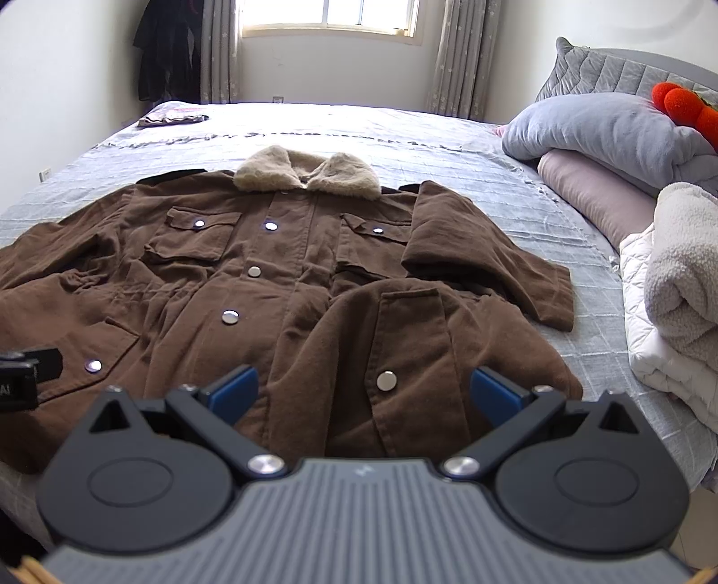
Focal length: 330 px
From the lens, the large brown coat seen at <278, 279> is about 0.381 m away.
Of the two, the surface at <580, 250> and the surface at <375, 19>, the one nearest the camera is the surface at <580, 250>.
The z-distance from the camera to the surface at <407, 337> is 0.260 m.
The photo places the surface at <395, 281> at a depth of 0.295 m.
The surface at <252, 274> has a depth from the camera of 0.377 m.
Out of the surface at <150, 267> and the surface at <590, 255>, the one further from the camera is the surface at <590, 255>.
